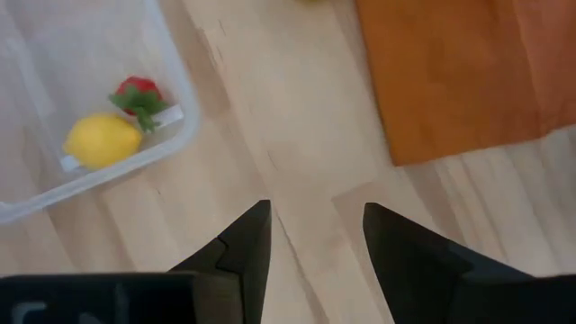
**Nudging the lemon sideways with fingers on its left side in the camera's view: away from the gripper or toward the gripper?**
toward the gripper

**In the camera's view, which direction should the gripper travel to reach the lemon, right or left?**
left

